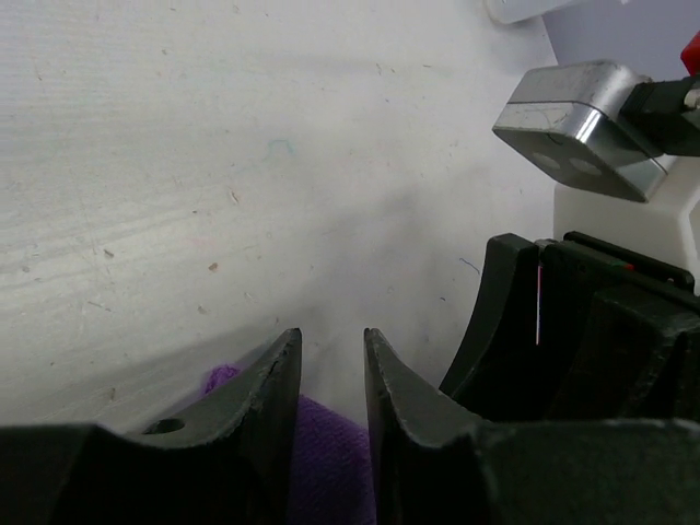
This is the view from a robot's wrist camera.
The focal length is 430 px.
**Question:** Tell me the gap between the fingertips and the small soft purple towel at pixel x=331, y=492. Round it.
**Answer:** I'd put it at 5 centimetres.

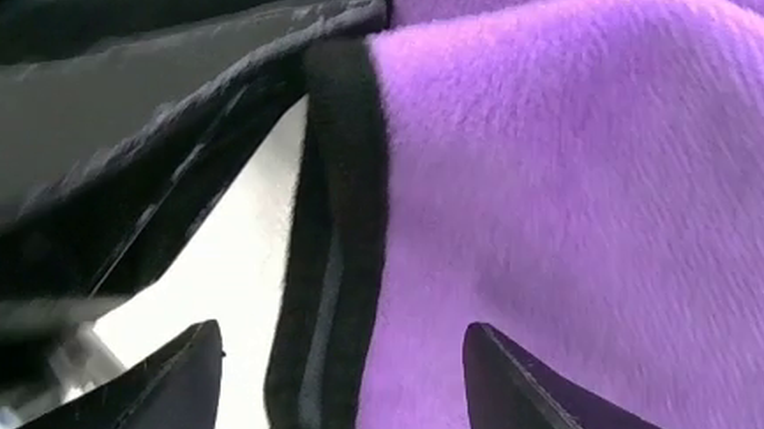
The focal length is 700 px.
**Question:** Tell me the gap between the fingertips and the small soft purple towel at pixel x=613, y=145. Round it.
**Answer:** I'd put it at 7 centimetres.

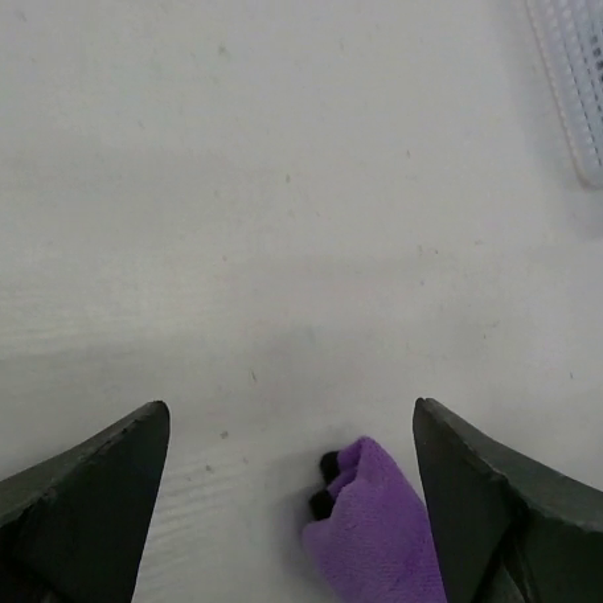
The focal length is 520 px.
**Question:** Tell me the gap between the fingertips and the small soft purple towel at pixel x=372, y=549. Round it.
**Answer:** I'd put it at 10 centimetres.

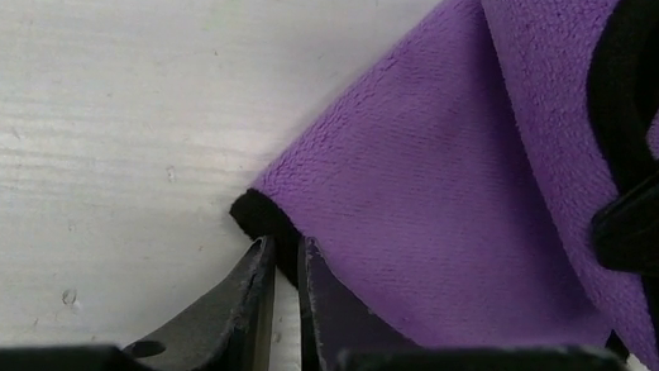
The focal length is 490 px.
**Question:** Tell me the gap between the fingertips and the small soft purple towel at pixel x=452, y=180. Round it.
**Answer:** I'd put it at 7 centimetres.

